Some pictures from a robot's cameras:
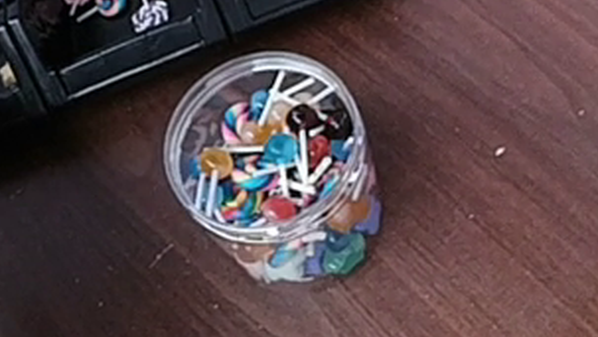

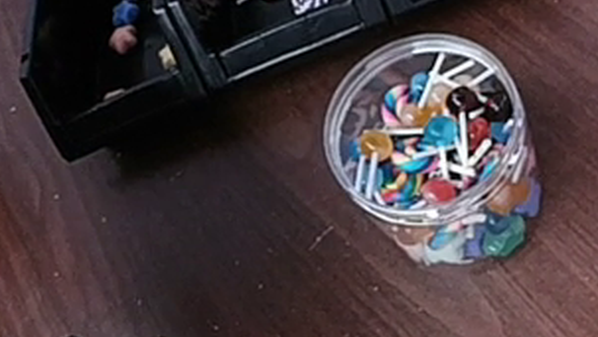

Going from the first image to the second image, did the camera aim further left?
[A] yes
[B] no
A
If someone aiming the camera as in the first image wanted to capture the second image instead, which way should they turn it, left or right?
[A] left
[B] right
A
